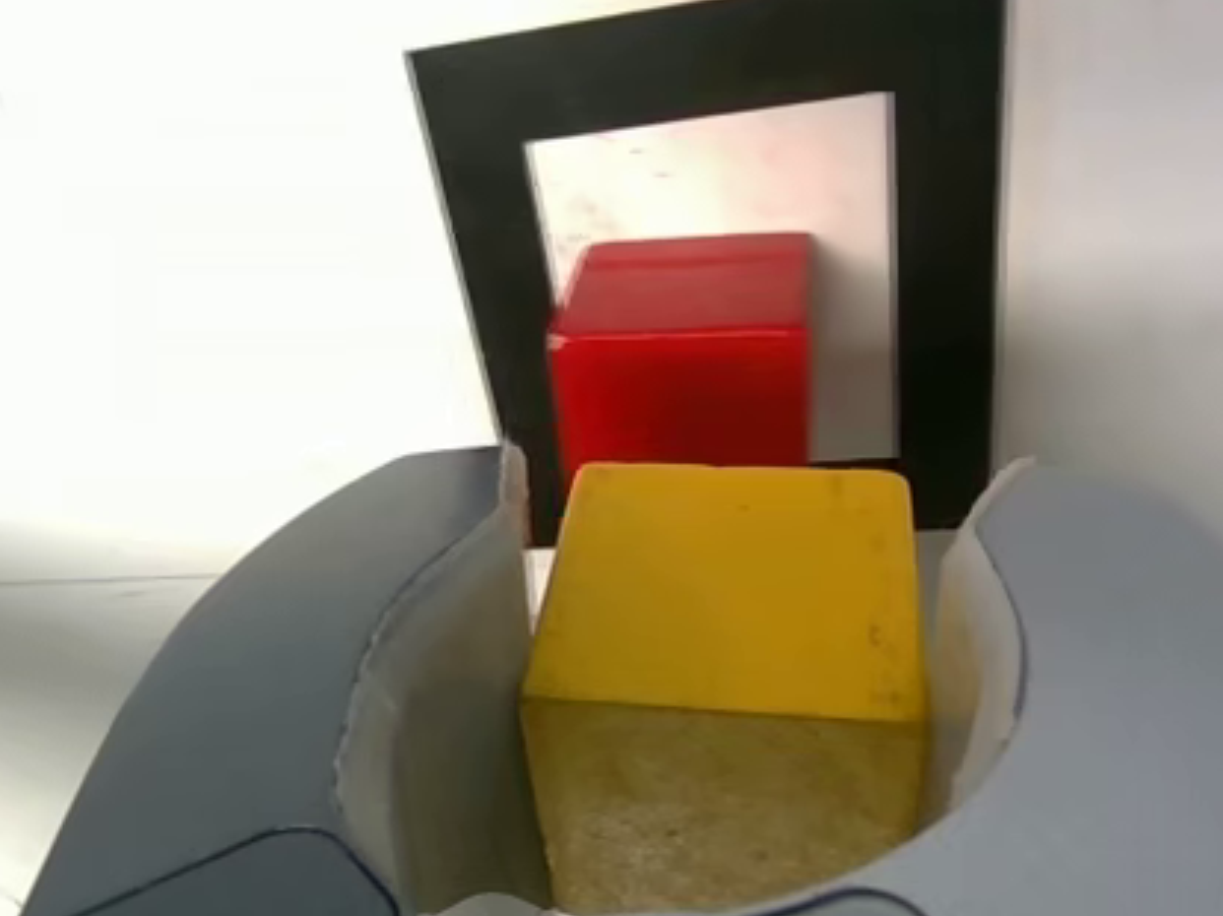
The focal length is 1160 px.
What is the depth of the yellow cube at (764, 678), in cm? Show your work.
Actual size ≈ 3.9 cm
Opposite edges: (525, 694), (923, 669)
Size in the image = √((923 − 525)² + (694 − 669)²) = 399 px
Distance = focal length × actual size / size in the image = 1160 × 3.9 / 399 = 11.3 cm
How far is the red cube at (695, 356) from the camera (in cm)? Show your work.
Actual size ≈ 4.0 cm
Opposite edges: (550, 365), (807, 350)
Size in the image = √((807 − 550)² + (365 − 350)²) = 257 px
Distance = focal length × actual size / size in the image = 1160 × 4.0 / 257 = 18.1 cm
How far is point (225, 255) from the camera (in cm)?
22.8
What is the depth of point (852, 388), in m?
0.220
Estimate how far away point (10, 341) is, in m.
0.251
